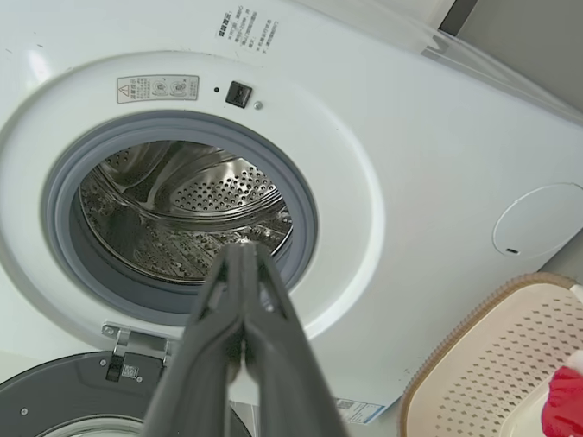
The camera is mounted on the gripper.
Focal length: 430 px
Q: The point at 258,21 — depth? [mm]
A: The camera is 373 mm from the point at 258,21.
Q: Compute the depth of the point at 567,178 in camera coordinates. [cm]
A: That's 51.8 cm.
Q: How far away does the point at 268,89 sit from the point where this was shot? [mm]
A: The point at 268,89 sits about 428 mm away.
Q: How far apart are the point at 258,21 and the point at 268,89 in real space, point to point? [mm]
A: 70 mm or so.
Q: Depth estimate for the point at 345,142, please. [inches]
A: 18.6 in, roughly.
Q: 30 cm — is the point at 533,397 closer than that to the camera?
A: no
